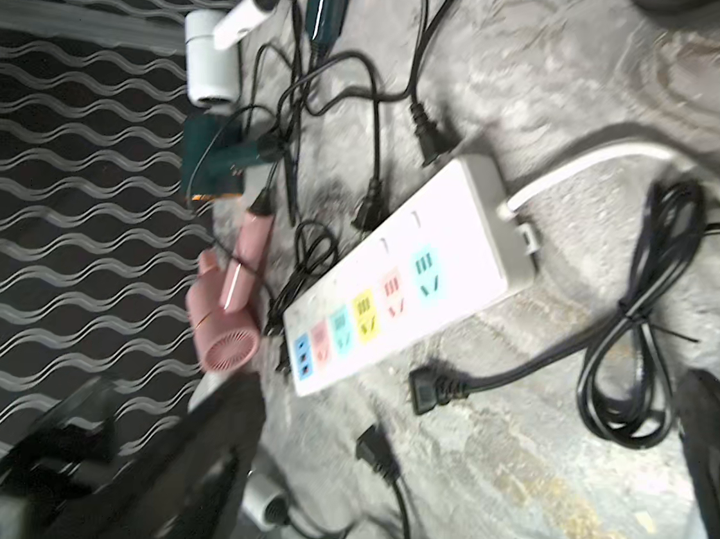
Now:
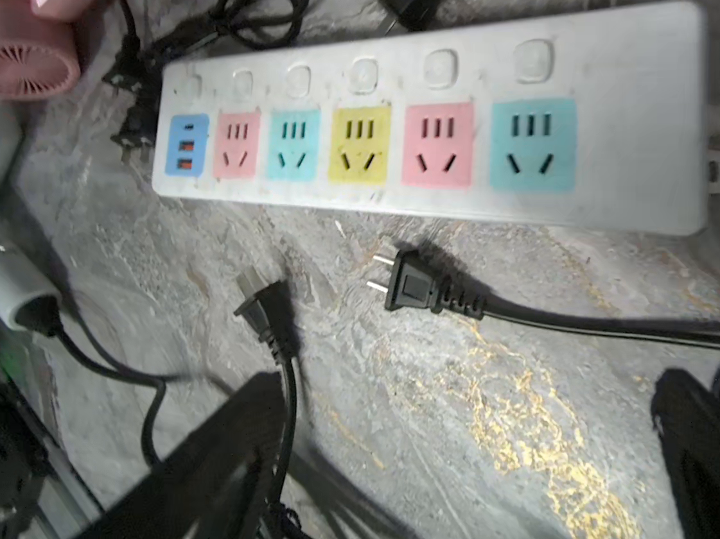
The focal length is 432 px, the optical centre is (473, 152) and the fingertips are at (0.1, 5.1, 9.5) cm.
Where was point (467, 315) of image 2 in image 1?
[457, 398]
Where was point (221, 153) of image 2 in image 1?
[317, 353]
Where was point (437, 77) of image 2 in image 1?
[382, 257]
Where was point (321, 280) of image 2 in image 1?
[394, 413]
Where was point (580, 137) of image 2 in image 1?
[442, 259]
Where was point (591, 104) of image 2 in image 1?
[440, 237]
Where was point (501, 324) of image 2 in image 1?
[479, 395]
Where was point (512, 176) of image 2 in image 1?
[426, 298]
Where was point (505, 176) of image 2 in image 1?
[424, 300]
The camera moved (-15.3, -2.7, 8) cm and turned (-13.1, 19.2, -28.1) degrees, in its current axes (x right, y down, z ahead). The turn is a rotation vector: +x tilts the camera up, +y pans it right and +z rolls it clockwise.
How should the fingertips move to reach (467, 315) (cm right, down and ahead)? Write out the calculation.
Same point in image 1: (457, 398)
Lens distortion: small
With the camera's turn undone = (457, 398) rotated by (13.1, -19.2, 28.1) degrees = (222, 231)
Disparity in x = 222 - 467 = -245 px
Pixels from centre = 222 - 473 = -251 px
Depth = (focal length * move right - pixels from centre * move ahead) / disparity = (432 * (-15.3) - (-251) * 8) / (-245) = (-6609.6 - (-2008)) / (-245) = -4601.6 / (-245) = 18.8 cm
Right of the camera ≈ -0.3 cm
Down from the camera ≈ 6.6 cm
Offset = (right, down, depth) - fingertips = (-0.3, 6.6, 18.8) - (0.1, 5.1, 9.5) = (-0.4, 1.5, 9.3) cm
Would closing now pinch that exact spot? no
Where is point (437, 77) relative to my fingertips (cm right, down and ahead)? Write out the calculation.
Same point in image 1: (382, 257)
Lens distortion: small
With the camera's turn undone = (382, 257) rotated by (13.1, -19.2, 28.1) degrees = (200, 67)
Disparity in x = 200 - 437 = -237 px
Pixels from centre = 200 - 473 = -273 px
Depth = (focal length * move right - pixels from centre * move ahead) / disparity = (432 * (-15.3) - (-273) * 8) / (-237) = (-6609.6 - (-2184)) / (-237) = -4425.6 / (-237) = 18.7 cm
Right of the camera ≈ -1.5 cm
Down from the camera ≈ -3.0 cm
Offset = (right, down, depth) - fingertips = (-1.5, -3.0, 18.7) - (0.1, 5.1, 9.5) = (-1.6, -8.1, 9.2) cm
Would closing now pinch that exact spot? no
